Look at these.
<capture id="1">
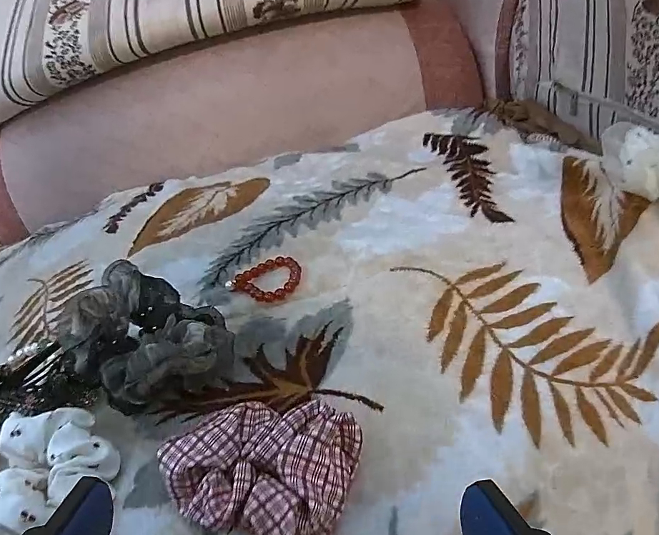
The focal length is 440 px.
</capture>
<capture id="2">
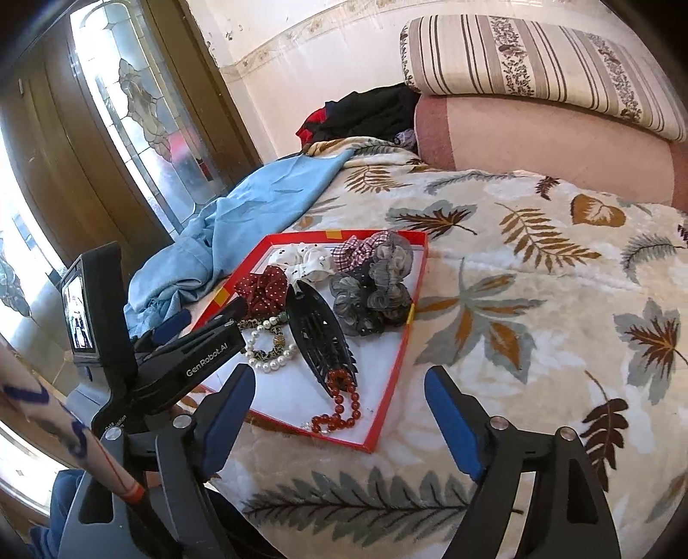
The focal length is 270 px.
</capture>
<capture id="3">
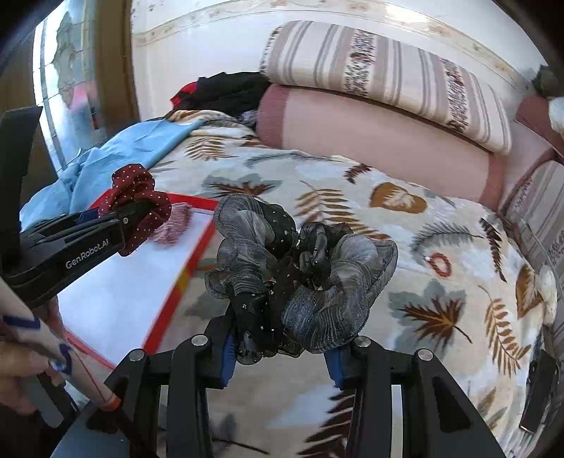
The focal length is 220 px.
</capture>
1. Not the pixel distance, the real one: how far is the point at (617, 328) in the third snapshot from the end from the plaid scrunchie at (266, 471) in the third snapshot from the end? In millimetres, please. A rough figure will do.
~231mm.
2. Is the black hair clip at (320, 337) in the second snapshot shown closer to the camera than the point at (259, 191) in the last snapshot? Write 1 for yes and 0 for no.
1
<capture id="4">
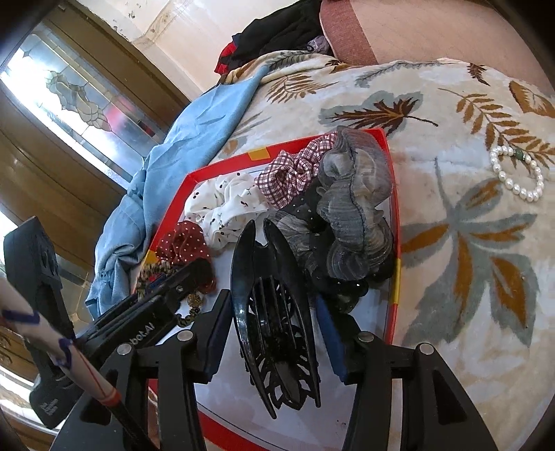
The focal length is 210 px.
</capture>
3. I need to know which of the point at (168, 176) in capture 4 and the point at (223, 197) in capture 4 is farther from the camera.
The point at (168, 176) in capture 4.
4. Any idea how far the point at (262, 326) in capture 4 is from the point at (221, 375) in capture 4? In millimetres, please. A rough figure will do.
~83mm.
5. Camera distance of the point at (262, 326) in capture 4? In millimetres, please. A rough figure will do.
~105mm.
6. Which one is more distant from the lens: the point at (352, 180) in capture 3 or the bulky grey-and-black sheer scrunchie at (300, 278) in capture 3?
The point at (352, 180) in capture 3.
